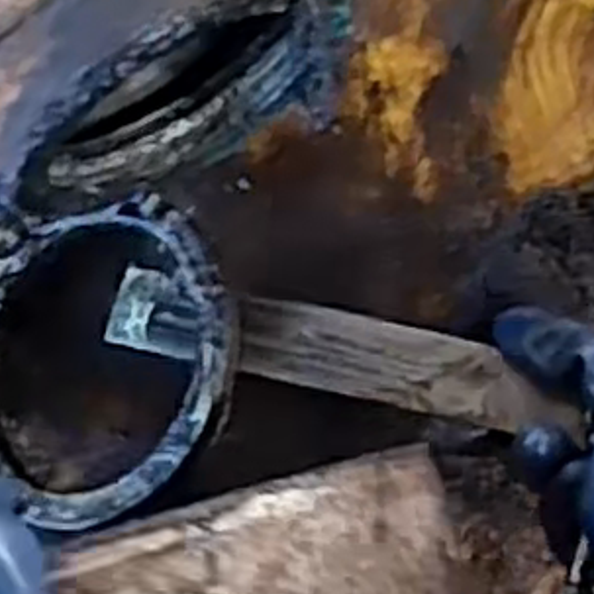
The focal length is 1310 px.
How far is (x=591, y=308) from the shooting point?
64.1 cm

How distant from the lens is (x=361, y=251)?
686 millimetres

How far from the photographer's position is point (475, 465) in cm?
66.1

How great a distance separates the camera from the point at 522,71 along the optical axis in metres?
0.706

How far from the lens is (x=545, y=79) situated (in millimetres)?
705

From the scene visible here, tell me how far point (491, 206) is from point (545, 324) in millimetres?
143

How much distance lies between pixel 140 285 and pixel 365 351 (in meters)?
0.111

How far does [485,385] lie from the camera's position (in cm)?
56.5

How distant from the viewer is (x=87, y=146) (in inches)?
23.84

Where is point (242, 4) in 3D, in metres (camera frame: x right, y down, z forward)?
(-0.020, -0.108, 0.492)

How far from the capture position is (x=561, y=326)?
1.797 ft

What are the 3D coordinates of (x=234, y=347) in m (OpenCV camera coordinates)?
(-0.028, 0.023, 0.586)

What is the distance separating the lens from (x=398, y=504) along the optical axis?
1.503 feet

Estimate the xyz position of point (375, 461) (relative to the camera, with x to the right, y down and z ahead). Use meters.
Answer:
(0.028, 0.058, 0.461)

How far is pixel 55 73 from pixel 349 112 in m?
0.251

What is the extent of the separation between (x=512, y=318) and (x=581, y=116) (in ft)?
0.583

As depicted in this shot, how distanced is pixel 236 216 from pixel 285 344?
0.119 meters

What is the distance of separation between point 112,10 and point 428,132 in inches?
10.61
